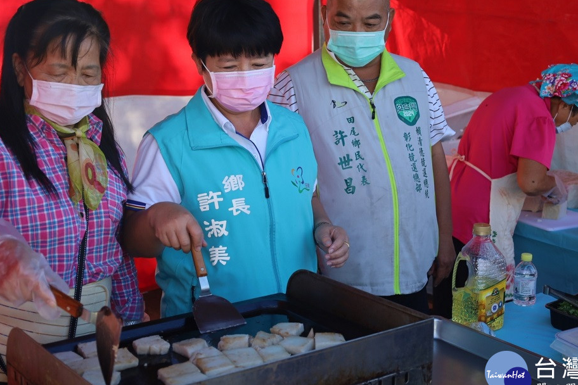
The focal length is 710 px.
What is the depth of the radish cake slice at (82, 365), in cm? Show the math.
Edge pixels: (70, 368), (98, 361)
Physical size ≈ 6.3 cm
Size in pixels = sqrt((98 - 70)^2 + (368 - 361)^2) = 29 px
Depth = focal length * physical size / size in pixels = 710 * 6.3 / 29 = 154.2 cm
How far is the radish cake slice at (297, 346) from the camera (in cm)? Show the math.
Edge pixels: (279, 344), (314, 344)
Physical size ≈ 8.4 cm
Size in pixels = 314 - 279 = 35 px
Depth = focal length * physical size / size in pixels = 710 * 8.4 / 35 = 170.4 cm
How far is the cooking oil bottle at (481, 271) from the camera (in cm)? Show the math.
Edge pixels: (480, 223), (471, 325)
Physical size ≈ 35.6 cm
Size in pixels = sqrt((480 - 471)^2 + (325 - 223)^2) = 102 px
Depth = focal length * physical size / size in pixels = 710 * 35.6 / 102 = 247.8 cm
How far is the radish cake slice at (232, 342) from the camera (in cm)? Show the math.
Edge pixels: (217, 344), (251, 338)
Physical size ≈ 8.4 cm
Size in pixels = sqrt((251 - 217)^2 + (344 - 338)^2) = 35 px
Depth = focal length * physical size / size in pixels = 710 * 8.4 / 35 = 170.4 cm
